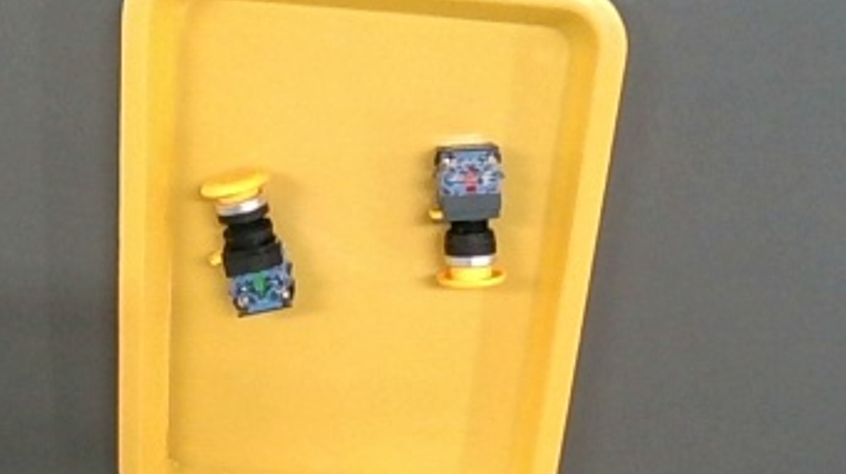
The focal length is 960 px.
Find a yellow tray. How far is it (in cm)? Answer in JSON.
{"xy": [393, 408], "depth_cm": 59.6}
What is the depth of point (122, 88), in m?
0.51
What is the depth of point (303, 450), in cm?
60.7
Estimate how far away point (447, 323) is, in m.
0.58
